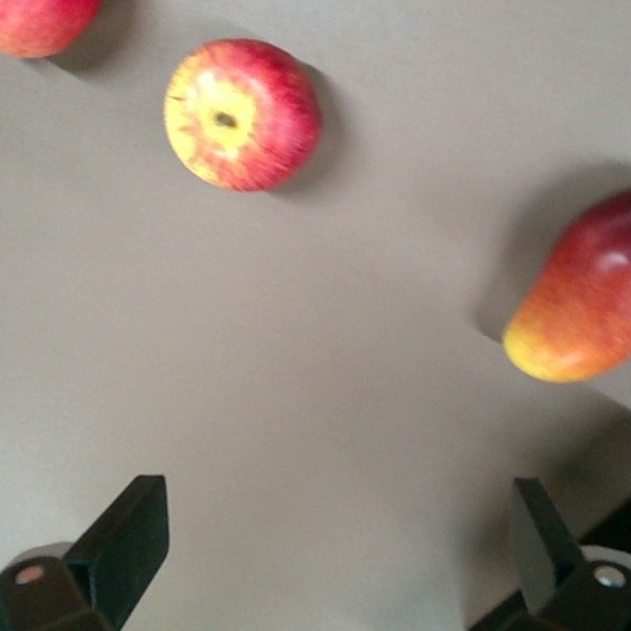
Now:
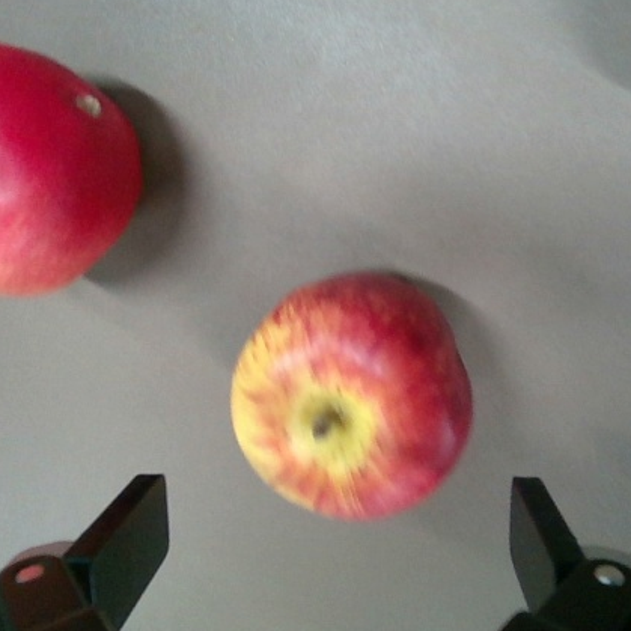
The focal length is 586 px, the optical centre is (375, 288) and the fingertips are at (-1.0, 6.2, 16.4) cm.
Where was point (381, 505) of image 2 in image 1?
[259, 170]
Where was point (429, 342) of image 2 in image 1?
[286, 67]
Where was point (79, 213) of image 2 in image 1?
out of view
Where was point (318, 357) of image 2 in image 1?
[218, 73]
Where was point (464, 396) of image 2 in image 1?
[314, 108]
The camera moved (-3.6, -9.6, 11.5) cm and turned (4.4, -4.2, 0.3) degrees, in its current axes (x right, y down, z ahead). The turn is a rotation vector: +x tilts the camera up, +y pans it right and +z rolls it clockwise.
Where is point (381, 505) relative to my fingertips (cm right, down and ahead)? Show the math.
In image 1: (259, 170)
Lens distortion: small
With the camera's turn undone = (259, 170) rotated by (-4.4, 4.2, -0.3) degrees = (304, 218)
Disparity in y = 218 - 505 = -287 px
Pixels from centre = 218 - 288 = -70 px
Depth = (focal length * move down - pixels from centre * move ahead) / disparity = (586 * (-9.6) - (-70) * 11.5) / (-287) = (-5625.6 - (-805)) / (-287) = -4820.6 / (-287) = 16.8 cm
Right of the camera = (x - centre x) * depth / focal length = (381 - 375) * 16.8 / 586 = 0.2 cm
Down from the camera = (y - centre y) * depth / focal length = (505 - 288) * 16.8 / 586 = 6.2 cm
Offset = (right, down, depth) - fingertips = (0.2, 6.2, 16.8) - (-1.0, 6.2, 16.4) = (1.2, 0.0, 0.4) cm
Would the fingertips close on that exact spot? yes
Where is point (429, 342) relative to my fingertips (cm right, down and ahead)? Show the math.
In image 1: (286, 67)
Lens distortion: small
With the camera's turn undone = (286, 67) rotated by (-4.4, 4.2, -0.3) degrees = (330, 119)
Disparity in y = 119 - 342 = -223 px
Pixels from centre = 119 - 288 = -169 px
Depth = (focal length * move down - pixels from centre * move ahead) / disparity = (586 * (-9.6) - (-169) * 11.5) / (-223) = (-5625.6 - (-1943.5)) / (-223) = -3682.1 / (-223) = 16.5 cm
Right of the camera = (x - centre x) * depth / focal length = (429 - 375) * 16.5 / 586 = 1.5 cm
Down from the camera = (y - centre y) * depth / focal length = (342 - 288) * 16.5 / 586 = 1.5 cm
Offset = (right, down, depth) - fingertips = (1.5, 1.5, 16.5) - (-1.0, 6.2, 16.4) = (2.5, -4.7, 0.1) cm
Would the fingertips close on that exact spot? no
